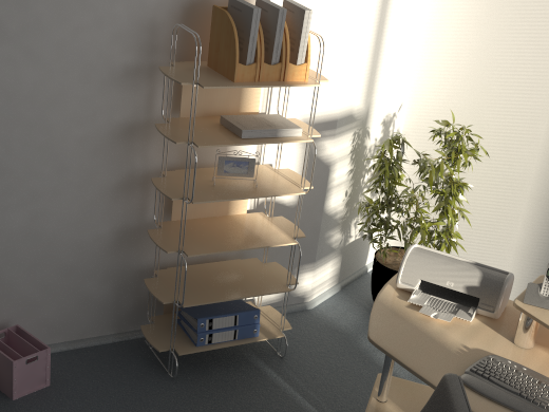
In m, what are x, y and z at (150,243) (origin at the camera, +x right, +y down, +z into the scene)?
(-0.58, 0.18, 4.42)

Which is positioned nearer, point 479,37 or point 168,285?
point 168,285

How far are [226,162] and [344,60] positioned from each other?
2.80 feet

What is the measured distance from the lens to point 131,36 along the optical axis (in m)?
3.97

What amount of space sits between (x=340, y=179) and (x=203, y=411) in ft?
4.87

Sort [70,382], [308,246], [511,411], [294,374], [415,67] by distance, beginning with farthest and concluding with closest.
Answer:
[415,67] > [308,246] > [294,374] > [70,382] > [511,411]

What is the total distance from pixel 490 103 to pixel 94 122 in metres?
2.18

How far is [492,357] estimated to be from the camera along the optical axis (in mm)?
3282

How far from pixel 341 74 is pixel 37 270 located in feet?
5.57

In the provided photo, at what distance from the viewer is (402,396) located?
152 inches

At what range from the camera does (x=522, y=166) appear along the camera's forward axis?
5019mm

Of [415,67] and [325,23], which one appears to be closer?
[325,23]

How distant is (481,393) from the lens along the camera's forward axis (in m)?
3.09

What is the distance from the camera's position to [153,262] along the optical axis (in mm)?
4467

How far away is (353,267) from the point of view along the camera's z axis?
5.41m

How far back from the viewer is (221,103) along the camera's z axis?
4223 millimetres

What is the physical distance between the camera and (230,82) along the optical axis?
12.6 feet

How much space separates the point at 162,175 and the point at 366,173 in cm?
142

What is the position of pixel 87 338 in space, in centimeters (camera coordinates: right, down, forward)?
(-88, 63, 445)

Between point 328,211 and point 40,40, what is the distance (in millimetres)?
1782

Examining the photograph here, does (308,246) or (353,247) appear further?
(353,247)

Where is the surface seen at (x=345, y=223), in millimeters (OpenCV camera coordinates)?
(392, 96, 5132)

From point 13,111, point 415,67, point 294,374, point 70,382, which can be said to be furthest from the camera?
point 415,67
